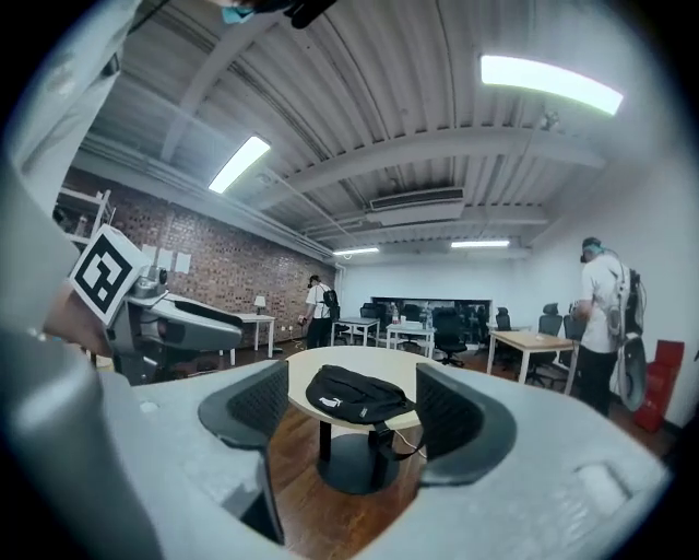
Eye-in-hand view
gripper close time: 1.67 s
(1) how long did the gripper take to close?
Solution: 1.67 s
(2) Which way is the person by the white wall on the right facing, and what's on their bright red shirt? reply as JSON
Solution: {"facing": "left", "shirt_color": "white", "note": "the shirt is white, not bright red"}
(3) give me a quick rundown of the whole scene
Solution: It's an office-like room with a brick wall on the left, white walls elsewhere, a wood-look floor and a ribbed ceiling with bright light panels. A black pouch with a strap lies on a pale table between the gripper jaws. Two people wearing gear on their backs stand farther off, among desks and black office chairs.
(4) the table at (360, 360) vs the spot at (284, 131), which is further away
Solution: Of the table at (360, 360) and the spot at (284, 131), the more remote from the camera is the spot at (284, 131).
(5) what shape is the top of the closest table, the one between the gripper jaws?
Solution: Its top is round.
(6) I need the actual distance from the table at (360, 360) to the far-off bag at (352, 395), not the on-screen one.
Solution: The straight-line distance between the table at (360, 360) and the far-off bag at (352, 395) is 0.58 m.
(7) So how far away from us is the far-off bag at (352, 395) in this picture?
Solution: The z-distance from the camera to the far-off bag at (352, 395) is 0.51 m.
